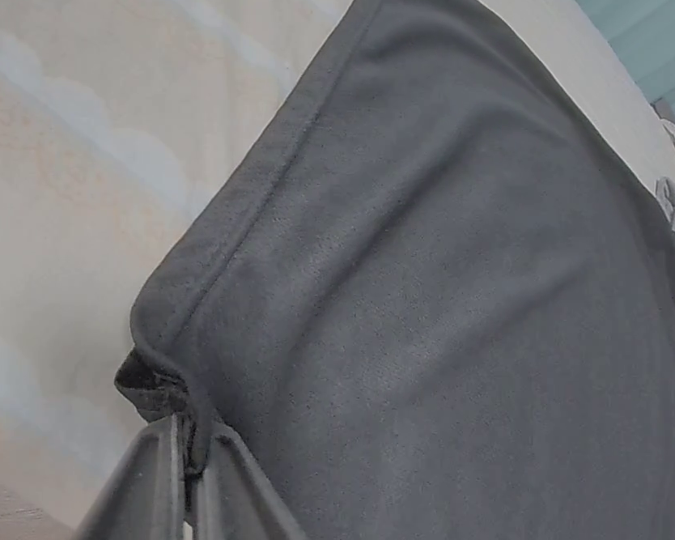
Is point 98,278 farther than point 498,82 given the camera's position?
No

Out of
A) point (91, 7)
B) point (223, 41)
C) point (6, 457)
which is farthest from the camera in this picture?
point (223, 41)

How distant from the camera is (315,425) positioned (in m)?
0.132

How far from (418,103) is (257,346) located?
16.0 cm

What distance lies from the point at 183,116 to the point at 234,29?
57 mm

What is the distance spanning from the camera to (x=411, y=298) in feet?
0.565

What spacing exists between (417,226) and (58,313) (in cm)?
14.3

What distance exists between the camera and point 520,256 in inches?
9.21

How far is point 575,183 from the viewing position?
1.068 ft

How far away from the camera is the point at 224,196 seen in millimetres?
132

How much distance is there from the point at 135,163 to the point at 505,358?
0.182 m

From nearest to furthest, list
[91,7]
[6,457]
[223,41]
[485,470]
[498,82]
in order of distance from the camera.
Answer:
[6,457], [91,7], [223,41], [485,470], [498,82]

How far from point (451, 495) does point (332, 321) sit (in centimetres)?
8.9

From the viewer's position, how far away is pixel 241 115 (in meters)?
0.146

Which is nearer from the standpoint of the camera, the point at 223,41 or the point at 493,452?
the point at 223,41

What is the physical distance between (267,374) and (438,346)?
79mm

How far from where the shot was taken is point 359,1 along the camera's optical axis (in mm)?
222

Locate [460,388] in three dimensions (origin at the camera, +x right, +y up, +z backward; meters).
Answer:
(0.052, -0.048, -0.179)

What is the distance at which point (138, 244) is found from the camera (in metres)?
0.110

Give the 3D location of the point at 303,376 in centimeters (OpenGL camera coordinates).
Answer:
(-1.0, -3.3, -13.2)

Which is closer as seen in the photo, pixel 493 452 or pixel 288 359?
pixel 288 359

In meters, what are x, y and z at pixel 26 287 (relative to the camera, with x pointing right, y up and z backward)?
(-0.078, -0.007, -0.088)

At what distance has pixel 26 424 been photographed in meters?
0.085
